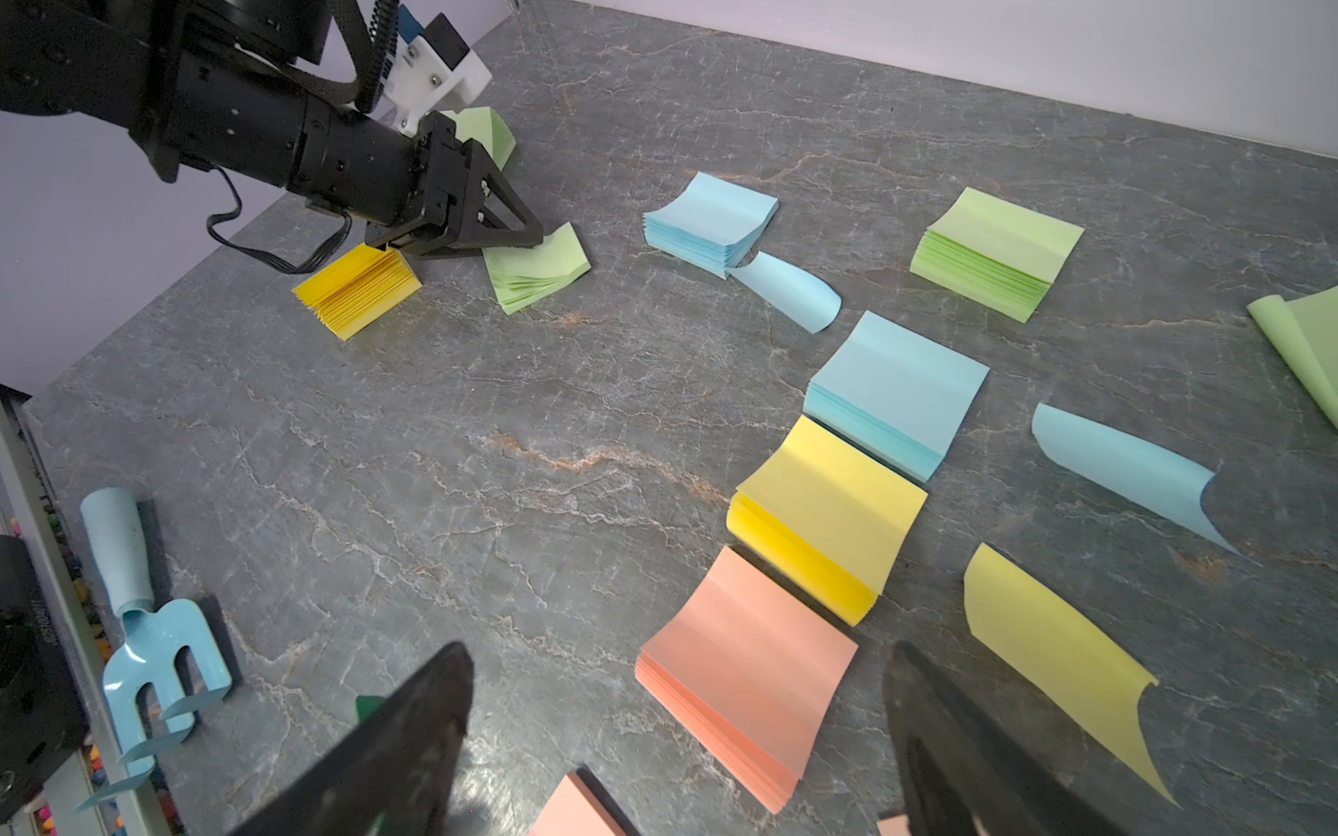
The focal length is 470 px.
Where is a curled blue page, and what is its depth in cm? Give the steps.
Pixel: (1150, 474)
Opposite edges: (1128, 498), (1155, 444)
Span in pixels = √((1155 − 1128)² + (498 − 444)²) = 60 px
True span ≈ 3.0 cm
Distance = focal length × true span / span in pixels = 470 × 3.0 / 60 = 23.5 cm
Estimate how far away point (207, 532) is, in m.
0.329
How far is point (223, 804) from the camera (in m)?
0.248
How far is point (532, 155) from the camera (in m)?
0.468
